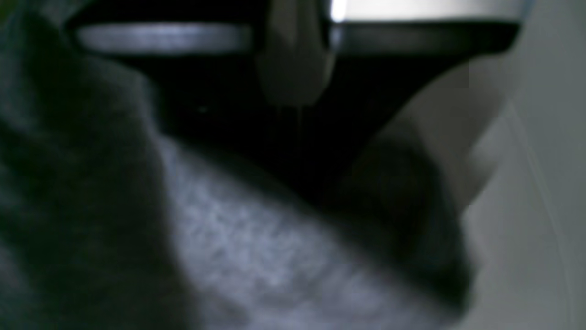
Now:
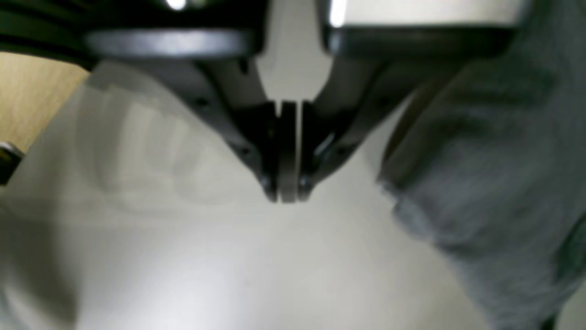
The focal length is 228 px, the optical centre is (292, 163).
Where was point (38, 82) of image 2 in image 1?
out of view
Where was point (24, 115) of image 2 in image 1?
out of view
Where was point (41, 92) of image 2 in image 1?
out of view
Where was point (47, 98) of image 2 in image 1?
out of view
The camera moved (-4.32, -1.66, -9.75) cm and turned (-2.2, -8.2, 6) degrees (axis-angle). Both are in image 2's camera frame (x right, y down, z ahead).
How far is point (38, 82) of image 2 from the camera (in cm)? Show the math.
Match in image 1: out of view, so can't triangulate
Estimated depth ≈ 86.4 cm
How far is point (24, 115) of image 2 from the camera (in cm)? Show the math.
Match in image 1: out of view, so can't triangulate
Estimated depth ≈ 87.9 cm
